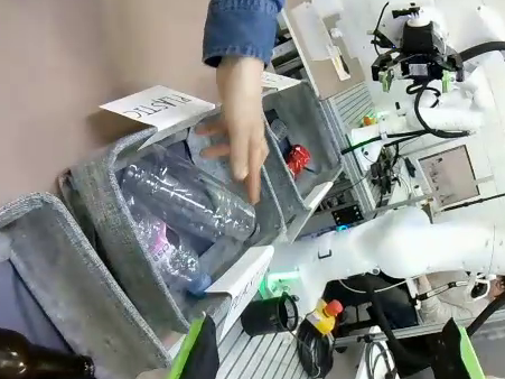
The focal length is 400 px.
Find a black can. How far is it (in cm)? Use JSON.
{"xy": [270, 316], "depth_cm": 85.8}
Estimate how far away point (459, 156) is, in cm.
246.5
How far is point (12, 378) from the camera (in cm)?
26.7
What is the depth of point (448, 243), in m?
0.767
